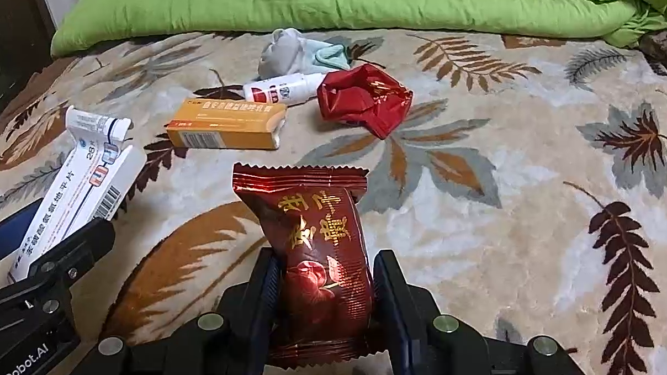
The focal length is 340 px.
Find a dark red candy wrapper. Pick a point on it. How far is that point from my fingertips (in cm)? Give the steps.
Where the fingertips would meet: pixel (327, 263), depth ≈ 12.9 cm
Dark red candy wrapper: pixel (365, 96), depth ≈ 28.1 cm
Forward = object depth - fingertip depth = 28.1 - 12.9 = 15.2 cm
Right of the fingertips ≈ 3.3 cm
Down from the fingertips ≈ -9.9 cm
Distance = √(forward² + right² + down²) = √(15.2² + 3.3² + (-9.9)²) = 18.4 cm
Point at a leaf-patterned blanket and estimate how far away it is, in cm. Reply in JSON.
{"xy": [555, 188], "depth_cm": 21.3}
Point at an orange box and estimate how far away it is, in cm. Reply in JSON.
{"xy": [202, 123], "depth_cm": 27.4}
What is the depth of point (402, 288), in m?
0.093
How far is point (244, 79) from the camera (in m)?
0.374
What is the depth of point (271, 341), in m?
0.098
